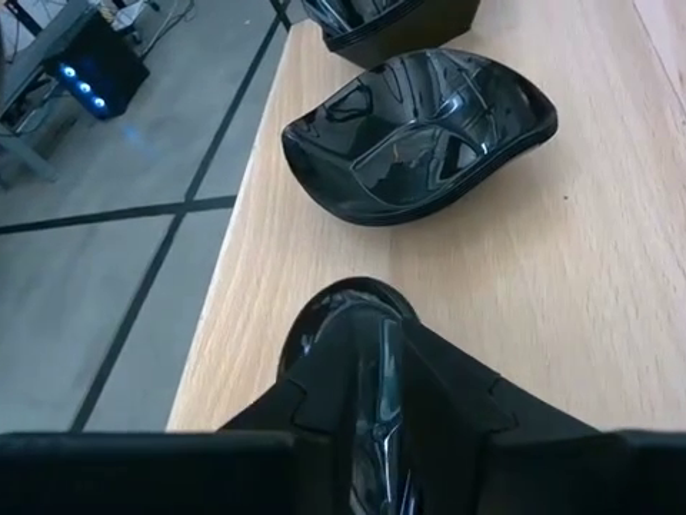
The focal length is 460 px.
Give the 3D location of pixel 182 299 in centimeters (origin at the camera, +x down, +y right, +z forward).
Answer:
(16.9, -64.4, 184.0)

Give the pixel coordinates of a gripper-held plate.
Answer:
[385,366]

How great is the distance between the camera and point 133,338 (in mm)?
1829

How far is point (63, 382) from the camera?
6.101 feet

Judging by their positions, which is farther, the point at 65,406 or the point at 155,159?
the point at 155,159

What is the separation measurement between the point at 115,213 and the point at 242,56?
49.60 inches

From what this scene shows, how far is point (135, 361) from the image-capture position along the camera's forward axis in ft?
5.756

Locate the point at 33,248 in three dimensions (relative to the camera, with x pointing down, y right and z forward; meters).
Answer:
(-0.054, -1.801, 2.642)

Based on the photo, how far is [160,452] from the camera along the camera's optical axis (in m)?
0.035

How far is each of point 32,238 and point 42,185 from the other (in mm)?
565

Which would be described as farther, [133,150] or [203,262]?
[133,150]

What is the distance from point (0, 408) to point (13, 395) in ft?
0.235

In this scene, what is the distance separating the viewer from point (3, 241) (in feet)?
9.397

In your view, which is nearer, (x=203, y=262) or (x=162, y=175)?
(x=203, y=262)

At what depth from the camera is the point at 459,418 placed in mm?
65

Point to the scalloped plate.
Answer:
(419, 136)

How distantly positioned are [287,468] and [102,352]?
2110mm

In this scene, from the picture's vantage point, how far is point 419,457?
0.282 ft

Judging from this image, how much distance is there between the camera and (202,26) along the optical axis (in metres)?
3.494
